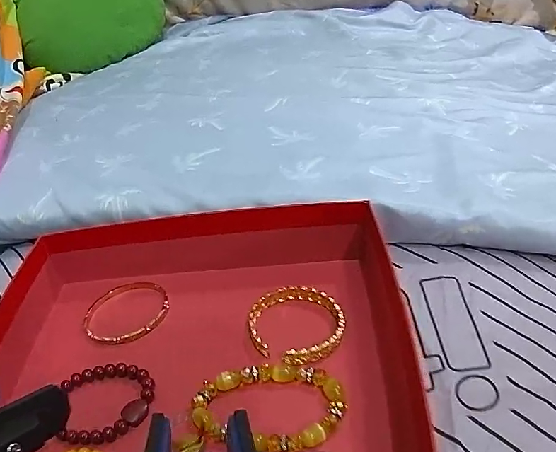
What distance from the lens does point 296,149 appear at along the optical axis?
38.6cm

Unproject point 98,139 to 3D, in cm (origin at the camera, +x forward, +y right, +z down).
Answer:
(45.8, -19.5, -10.4)

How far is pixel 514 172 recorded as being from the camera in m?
0.339

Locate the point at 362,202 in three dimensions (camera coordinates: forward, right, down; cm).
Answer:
(28.4, 5.5, -1.6)

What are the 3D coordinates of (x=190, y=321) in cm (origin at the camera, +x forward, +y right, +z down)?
(27.3, -5.6, 6.1)

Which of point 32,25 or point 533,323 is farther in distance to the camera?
point 32,25

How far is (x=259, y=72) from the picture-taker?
0.606 m

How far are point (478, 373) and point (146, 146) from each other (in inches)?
14.07

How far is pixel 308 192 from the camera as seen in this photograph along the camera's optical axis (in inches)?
12.87

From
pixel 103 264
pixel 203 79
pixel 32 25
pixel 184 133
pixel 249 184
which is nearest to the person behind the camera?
pixel 103 264

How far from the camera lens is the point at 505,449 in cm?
18.1

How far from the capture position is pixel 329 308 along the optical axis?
26.9cm

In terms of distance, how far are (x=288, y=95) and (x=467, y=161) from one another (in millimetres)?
230

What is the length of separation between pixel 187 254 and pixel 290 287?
7.8 centimetres

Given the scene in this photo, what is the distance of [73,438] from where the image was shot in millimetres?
197

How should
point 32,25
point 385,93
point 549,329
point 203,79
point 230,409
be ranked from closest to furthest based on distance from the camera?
1. point 230,409
2. point 549,329
3. point 385,93
4. point 203,79
5. point 32,25

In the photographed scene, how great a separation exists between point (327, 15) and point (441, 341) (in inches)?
32.21

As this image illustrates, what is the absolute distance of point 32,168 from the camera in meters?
0.418

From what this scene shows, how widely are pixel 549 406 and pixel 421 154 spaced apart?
229 millimetres

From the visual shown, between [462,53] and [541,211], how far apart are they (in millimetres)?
496

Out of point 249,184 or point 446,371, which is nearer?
point 446,371

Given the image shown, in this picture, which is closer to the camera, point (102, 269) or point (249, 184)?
point (102, 269)

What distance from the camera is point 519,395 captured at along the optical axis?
0.674 feet
